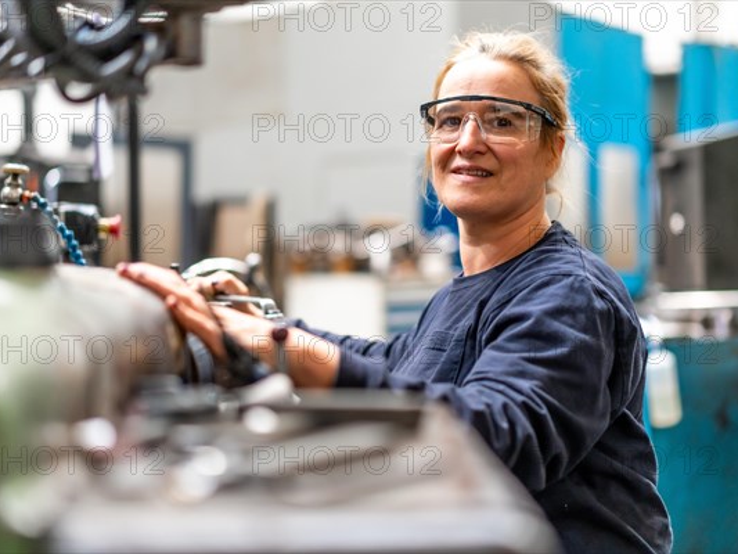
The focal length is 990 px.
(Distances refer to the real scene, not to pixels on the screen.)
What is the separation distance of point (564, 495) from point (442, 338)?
0.28m

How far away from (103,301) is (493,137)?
750 mm

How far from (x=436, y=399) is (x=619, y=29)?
422 cm

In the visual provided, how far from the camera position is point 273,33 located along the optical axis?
27.0ft

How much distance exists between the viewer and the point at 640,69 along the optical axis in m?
4.94

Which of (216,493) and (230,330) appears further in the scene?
(230,330)

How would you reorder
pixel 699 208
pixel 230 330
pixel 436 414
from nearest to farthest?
pixel 436 414 → pixel 230 330 → pixel 699 208

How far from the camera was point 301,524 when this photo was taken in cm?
53

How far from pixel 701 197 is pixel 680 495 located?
149cm

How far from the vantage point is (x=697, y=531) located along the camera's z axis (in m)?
2.44

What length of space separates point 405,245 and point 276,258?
1105 mm

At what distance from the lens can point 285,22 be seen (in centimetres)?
822

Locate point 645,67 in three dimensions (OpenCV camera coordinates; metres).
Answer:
(1.43, -1.08, 5.06)

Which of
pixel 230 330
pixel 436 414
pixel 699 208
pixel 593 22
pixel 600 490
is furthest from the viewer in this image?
pixel 593 22

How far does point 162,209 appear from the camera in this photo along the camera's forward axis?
5.90 meters

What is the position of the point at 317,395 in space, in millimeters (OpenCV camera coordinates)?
(-54, 126, 1050)

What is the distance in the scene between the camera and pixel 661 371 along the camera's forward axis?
2.33 m

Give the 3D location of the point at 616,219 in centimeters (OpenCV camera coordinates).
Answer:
(142, -33, 564)

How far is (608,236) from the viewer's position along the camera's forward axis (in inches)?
222

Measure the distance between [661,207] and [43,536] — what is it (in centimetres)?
355

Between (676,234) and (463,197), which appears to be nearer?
(463,197)

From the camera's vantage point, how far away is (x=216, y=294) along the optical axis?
4.31 ft

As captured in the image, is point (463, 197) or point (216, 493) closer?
point (216, 493)
